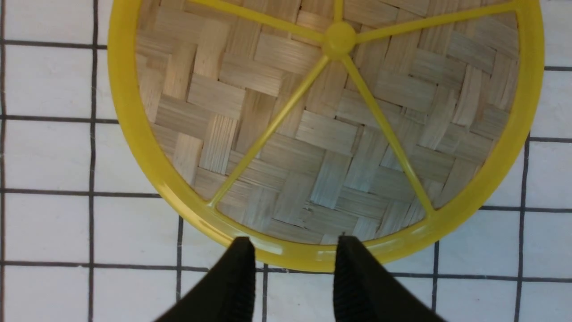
Question: Depth estimate for the point at (529,39), please. Answer in mm.
Answer: 206

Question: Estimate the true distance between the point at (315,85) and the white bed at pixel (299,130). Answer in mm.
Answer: Not in the image

Question: Where in the image can you see the lid?
Answer: (330,124)

